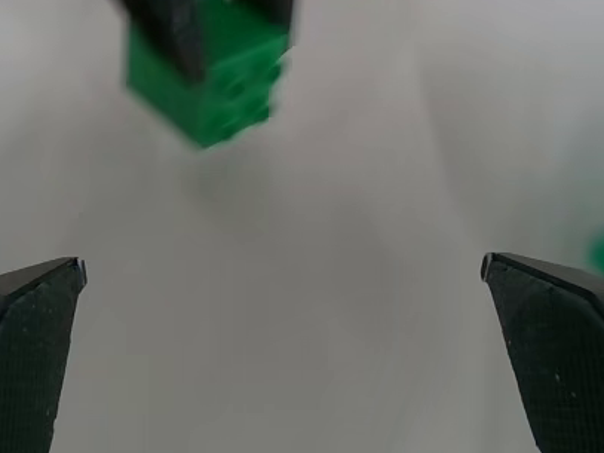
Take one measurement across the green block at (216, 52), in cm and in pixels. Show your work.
Actual size: about 4.1 cm
Edges: (162, 117), (252, 10)
Apparent size = sqrt((252 - 162)^2 + (117 - 10)^2) = 140 px
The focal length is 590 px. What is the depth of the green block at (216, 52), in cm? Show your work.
Depth = focal length * actual size / apparent size = 590 * 4.1 / 140 = 17.3 cm
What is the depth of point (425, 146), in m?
0.222
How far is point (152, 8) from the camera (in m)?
0.136
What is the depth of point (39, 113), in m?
0.204
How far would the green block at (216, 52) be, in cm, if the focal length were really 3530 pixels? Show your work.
Depth = focal length * actual size / apparent size = 3530 * 4.1 / 140 = 103.4 cm
